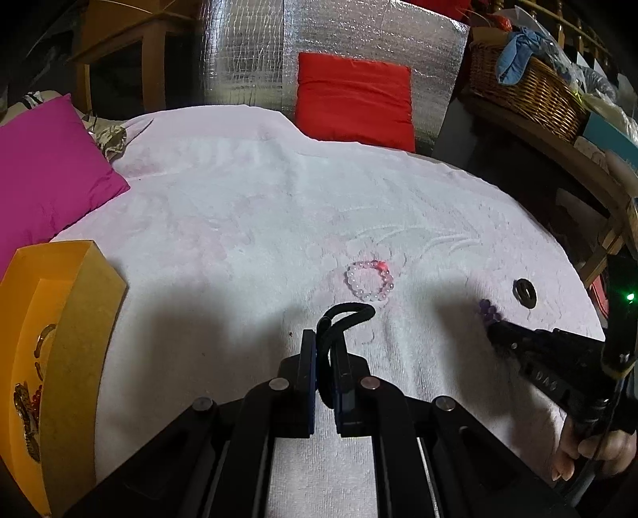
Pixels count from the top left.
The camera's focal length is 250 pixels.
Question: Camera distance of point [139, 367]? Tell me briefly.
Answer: It's 14.4 centimetres away.

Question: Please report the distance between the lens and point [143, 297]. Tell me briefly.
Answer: The depth is 18.6 centimetres.

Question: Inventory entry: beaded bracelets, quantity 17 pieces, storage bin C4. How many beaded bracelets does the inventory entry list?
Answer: 17 pieces

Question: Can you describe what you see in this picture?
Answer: Your black gripper holds a black loop above a pale cloth with a beaded bracelet and a dark ring on it, while another gripper holds a purple beaded item at the right and cushions, a yellow box and a basket sit around the edges.

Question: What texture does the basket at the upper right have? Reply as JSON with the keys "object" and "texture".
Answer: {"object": "basket", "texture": "woven"}

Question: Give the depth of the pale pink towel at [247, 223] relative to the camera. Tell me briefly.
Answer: Somewhere near 27.0 centimetres.

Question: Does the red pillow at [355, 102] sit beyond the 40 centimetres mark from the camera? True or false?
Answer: True

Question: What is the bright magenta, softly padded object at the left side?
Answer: It is a pillow.

